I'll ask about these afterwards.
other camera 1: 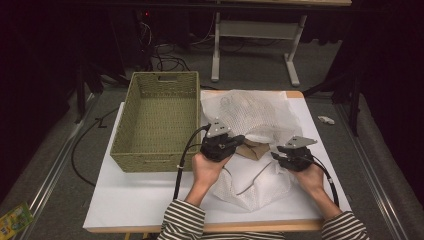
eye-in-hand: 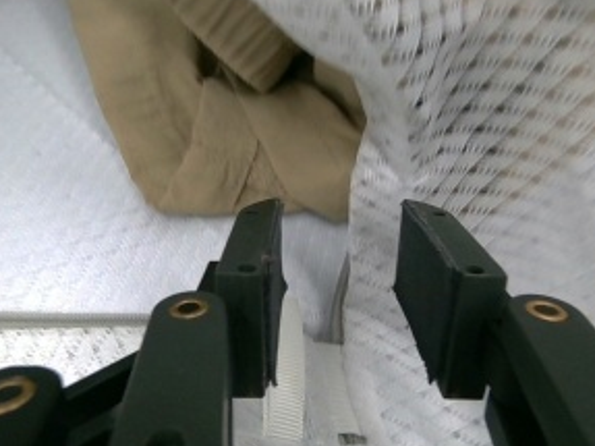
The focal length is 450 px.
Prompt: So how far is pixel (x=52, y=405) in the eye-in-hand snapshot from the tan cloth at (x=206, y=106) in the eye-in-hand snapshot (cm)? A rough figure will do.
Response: Roughly 13 centimeters.

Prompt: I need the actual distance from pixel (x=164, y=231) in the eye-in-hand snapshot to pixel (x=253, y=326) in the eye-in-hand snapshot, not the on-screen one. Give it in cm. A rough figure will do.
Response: Roughly 8 centimeters.

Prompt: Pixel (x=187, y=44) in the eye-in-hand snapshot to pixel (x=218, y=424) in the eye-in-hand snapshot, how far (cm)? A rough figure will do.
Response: Roughly 16 centimeters.

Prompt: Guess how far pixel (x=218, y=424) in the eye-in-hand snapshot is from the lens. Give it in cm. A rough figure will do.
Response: Roughly 5 centimeters.

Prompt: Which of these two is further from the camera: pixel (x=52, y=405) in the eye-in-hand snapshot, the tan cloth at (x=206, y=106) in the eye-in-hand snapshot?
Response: The tan cloth at (x=206, y=106) in the eye-in-hand snapshot.

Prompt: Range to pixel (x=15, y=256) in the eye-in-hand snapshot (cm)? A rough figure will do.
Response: Roughly 14 centimeters.

